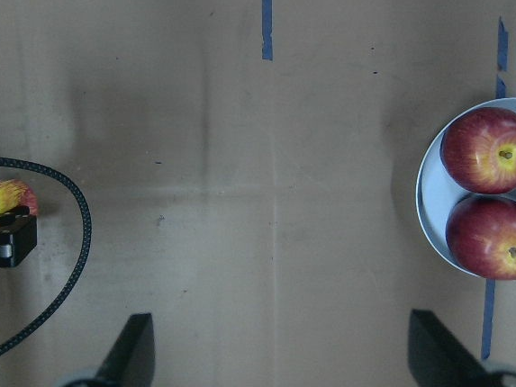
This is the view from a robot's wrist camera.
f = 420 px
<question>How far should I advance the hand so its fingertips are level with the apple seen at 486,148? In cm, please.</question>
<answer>20.7 centimeters</answer>
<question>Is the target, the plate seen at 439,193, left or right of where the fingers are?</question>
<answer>right</answer>
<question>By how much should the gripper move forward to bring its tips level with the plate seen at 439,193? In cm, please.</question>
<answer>26.9 centimeters</answer>
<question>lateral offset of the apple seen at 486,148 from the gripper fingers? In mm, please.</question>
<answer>right by 193 millimeters</answer>
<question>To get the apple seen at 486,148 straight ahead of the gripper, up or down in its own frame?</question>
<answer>up</answer>
